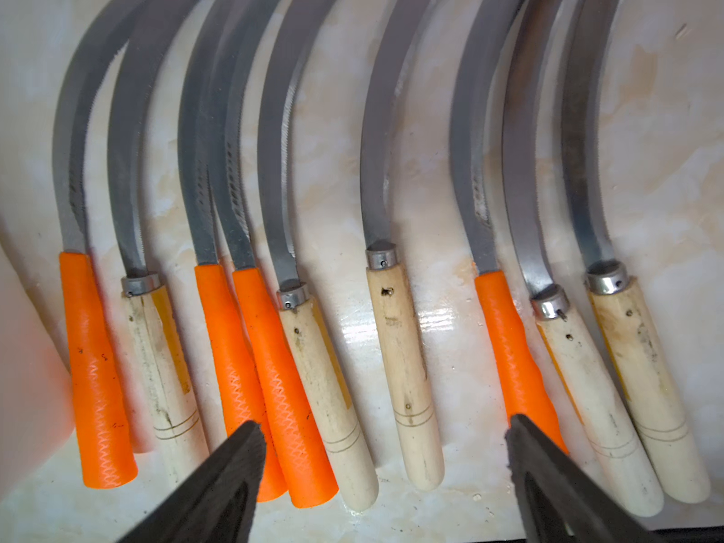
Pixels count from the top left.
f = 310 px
A person faces the camera. To push the wooden handle at x=655, y=404 toward the orange handle at x=110, y=470, which way should they slide it, their right or left?
Right.
If this image had been mistakenly mirrored left-to-right, on which side of the orange handle at x=110, y=470 would the wooden handle at x=655, y=404 appear, right or left?
Left.
